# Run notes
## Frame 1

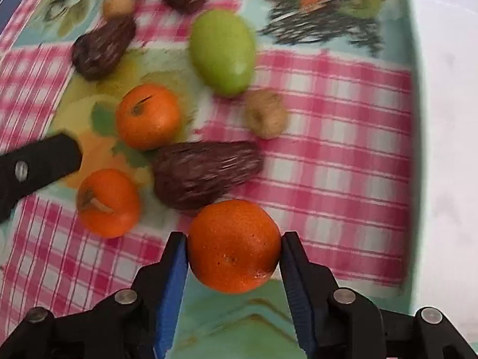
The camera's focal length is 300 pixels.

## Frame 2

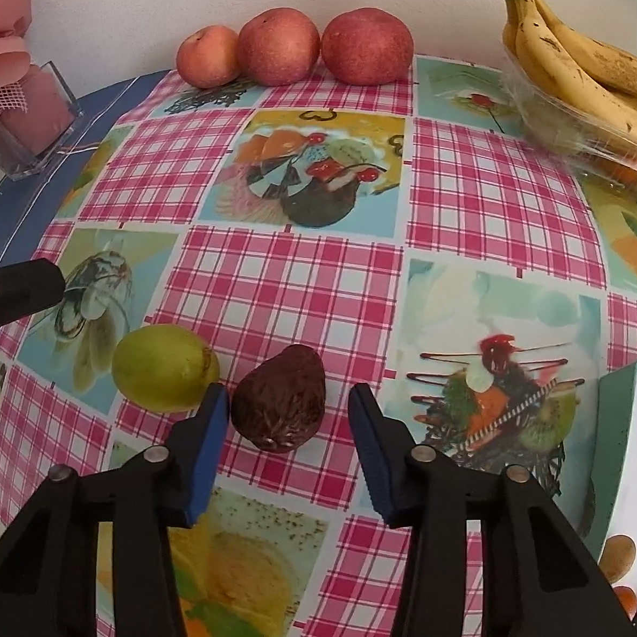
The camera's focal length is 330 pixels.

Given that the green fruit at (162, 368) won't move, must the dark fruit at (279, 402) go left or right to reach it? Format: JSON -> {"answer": "left"}
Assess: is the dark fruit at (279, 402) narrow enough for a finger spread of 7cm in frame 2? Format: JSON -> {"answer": true}
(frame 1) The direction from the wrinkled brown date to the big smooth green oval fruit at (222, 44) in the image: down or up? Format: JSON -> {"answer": "up"}
